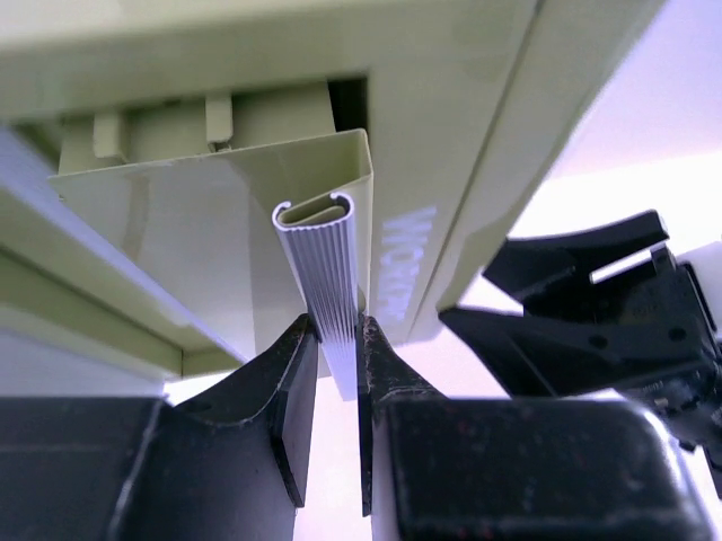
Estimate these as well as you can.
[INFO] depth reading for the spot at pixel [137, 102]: 8 centimetres
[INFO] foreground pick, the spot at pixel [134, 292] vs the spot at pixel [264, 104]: the spot at pixel [264, 104]
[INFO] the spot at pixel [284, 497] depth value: 8 centimetres
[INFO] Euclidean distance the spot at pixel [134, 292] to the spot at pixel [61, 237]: 6 centimetres
